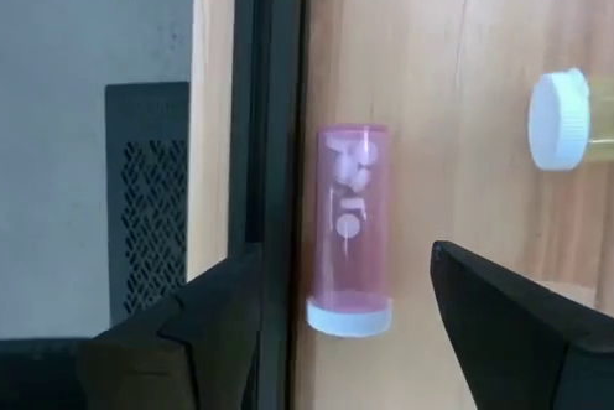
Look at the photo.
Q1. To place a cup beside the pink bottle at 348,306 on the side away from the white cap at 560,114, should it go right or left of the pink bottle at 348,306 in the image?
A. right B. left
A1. B

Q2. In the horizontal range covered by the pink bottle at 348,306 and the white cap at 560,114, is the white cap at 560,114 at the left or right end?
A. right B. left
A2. A

